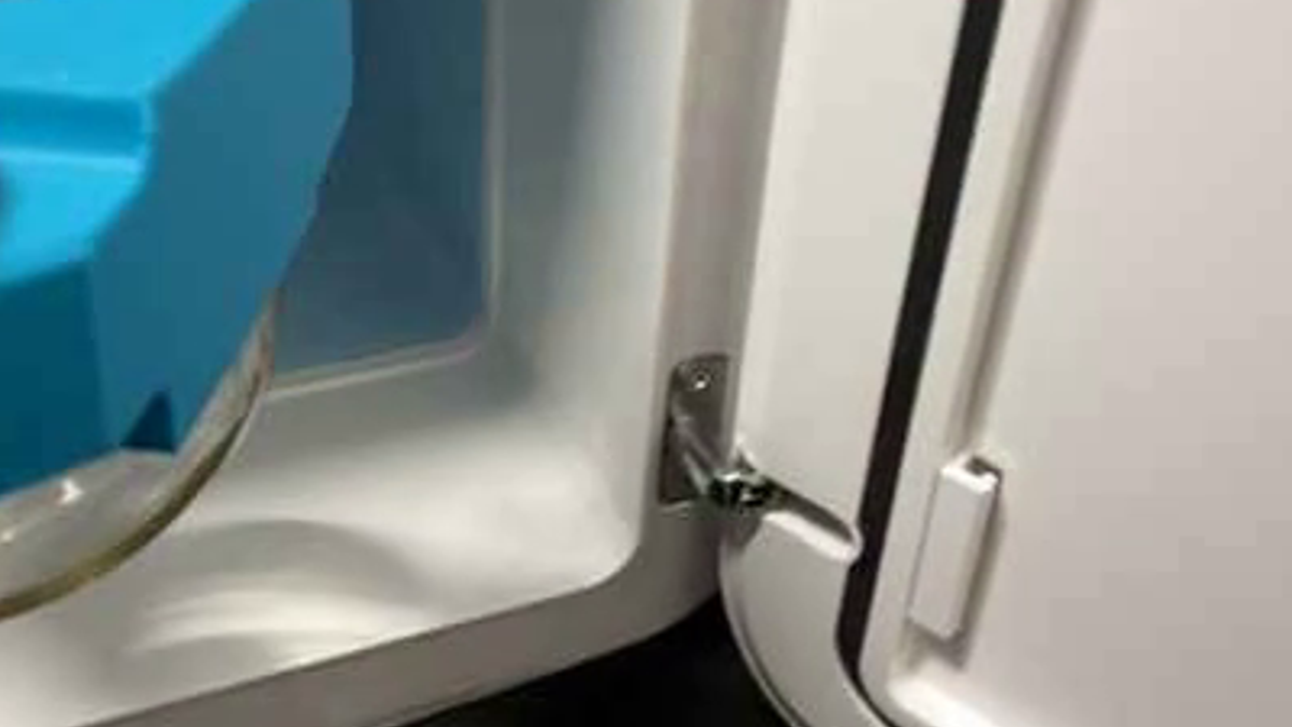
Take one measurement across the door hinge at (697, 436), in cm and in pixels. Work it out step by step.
Physical size ~ 2.8 cm
Endpoints: (671, 368), (728, 513)
Size in pixels = sqrt((728 - 671)**2 + (513 - 368)**2) = 156 px
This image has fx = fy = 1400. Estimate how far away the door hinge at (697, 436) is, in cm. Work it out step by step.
Depth = focal length * physical size / size in pixels = 1400 * 2.8 / 156 = 25.1 cm
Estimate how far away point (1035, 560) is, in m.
0.223
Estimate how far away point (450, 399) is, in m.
0.323
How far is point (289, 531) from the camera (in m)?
0.291
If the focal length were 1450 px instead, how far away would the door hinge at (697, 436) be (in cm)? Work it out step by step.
Depth = focal length * physical size / size in pixels = 1450 * 2.8 / 156 = 26.0 cm
